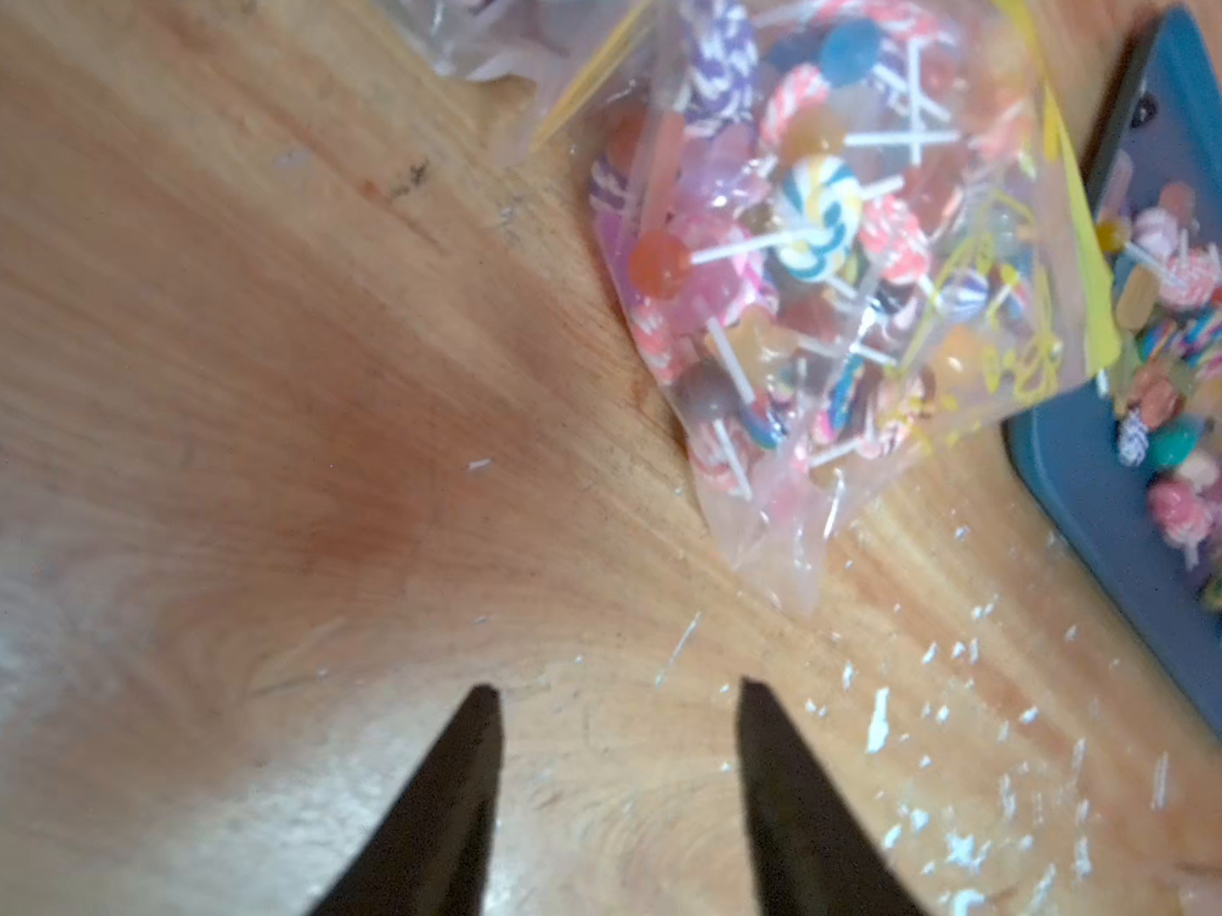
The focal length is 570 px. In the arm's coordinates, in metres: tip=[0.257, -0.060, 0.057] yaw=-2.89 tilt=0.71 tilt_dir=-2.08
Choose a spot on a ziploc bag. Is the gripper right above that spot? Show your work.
Ziploc bag: pixel (858, 270)
Going straight down, the gripper lands at: (514, 625)
Error right in the picture ≈ 0.068 m
Error up in the picture ≈ 0.077 m
Picture right, in the arm's axes = (cos(yaw), sin(yaw)) = (cos(-2.89), sin(-2.89)) = (-0.969, -0.249)
Picture up, in the arm's axes = (-sin(yaw), cos(yaw)) = (0.249, -0.969)
Move = error right * picture right + error up * picture up = 0.068 * (-0.969, -0.249) + 0.077 * (0.249, -0.969) = (-0.047, -0.092) m
Goal = tip + move = (0.257, -0.060) + (-0.047, -0.092) = (0.210, -0.152) m
Distance to move = sqrt((-0.047)^2 + (-0.092)^2) = 0.103 m
Lined up (within 0.02 m)? 0.103 >= 0.02, so no
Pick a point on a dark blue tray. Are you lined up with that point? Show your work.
Dark blue tray: pixel (1062, 436)
Going straight down, the gripper lands at: (514, 625)
Error right in the picture ≈ 0.250 m
Error up in the picture ≈ 0.034 m
Picture right, in the arm's axes = (cos(yaw), sin(yaw)) = (cos(-2.89), sin(-2.89)) = (-0.969, -0.249)
Picture up, in the arm's axes = (-sin(yaw), cos(yaw)) = (0.249, -0.969)
Move = error right * picture right + error up * picture up = 0.250 * (-0.969, -0.249) + 0.034 * (0.249, -0.969) = (-0.234, -0.095) m
Goal = tip + move = (0.257, -0.060) + (-0.234, -0.095) = (0.023, -0.155) m
Distance to move = sqrt((-0.234)^2 + (-0.095)^2) = 0.253 m
Lined up (within 0.02 m)? 0.253 >= 0.02, so no
